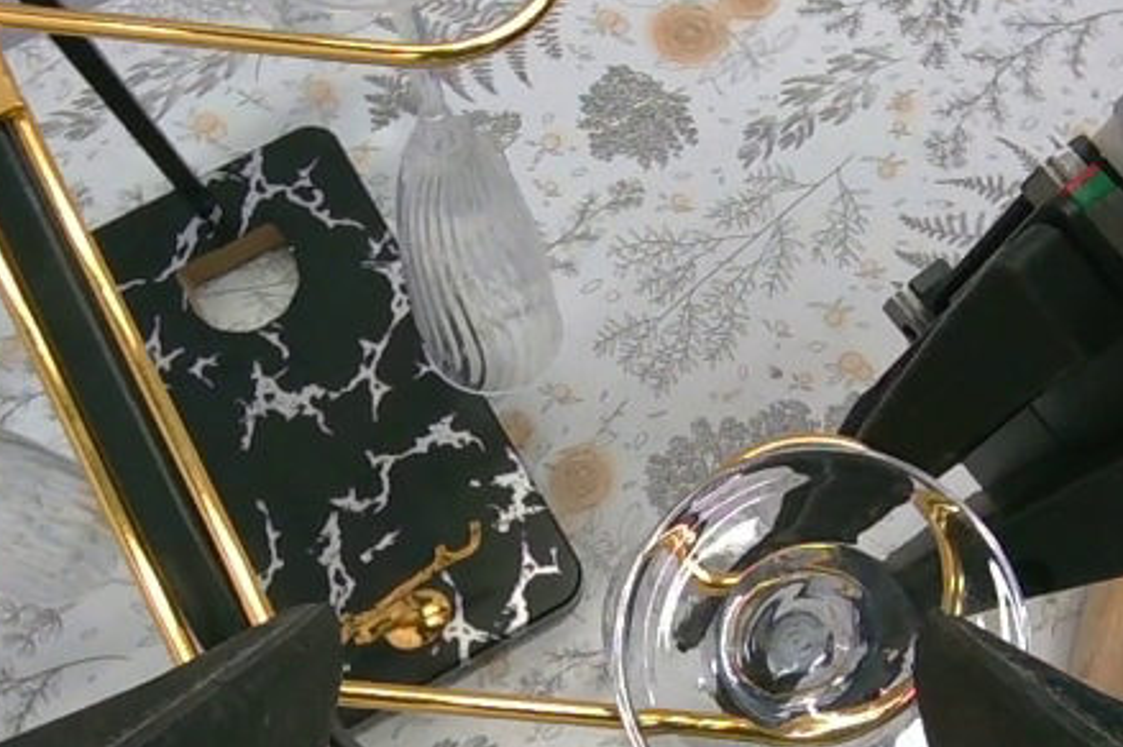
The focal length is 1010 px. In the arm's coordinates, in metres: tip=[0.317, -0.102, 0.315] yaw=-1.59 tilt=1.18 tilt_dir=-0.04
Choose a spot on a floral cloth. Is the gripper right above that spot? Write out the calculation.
Floral cloth: pixel (786, 95)
Spot straight below the gripper: (623, 658)
Offset right in the image ≈ 0.090 m
Offset up in the image ≈ 0.333 m
Image right, in the arm's axes = (cos(yaw), sin(yaw)) = (cos(-1.59), sin(-1.59)) = (-0.019, -1.000)
Image up, in the arm's axes = (-sin(yaw), cos(yaw)) = (1.000, -0.019)
Move = offset right · image right + offset up · image up = 0.090 · (-0.019, -1.000) + 0.333 · (1.000, -0.019) = (0.331, -0.096) m
Target = tip + move = (0.317, -0.102) + (0.331, -0.096) = (0.648, -0.198) m
Distance to move = √(0.331² + (-0.096)²) = 0.345 m
Lined up (within 0.02 m)? 0.345 ≥ 0.02, so no
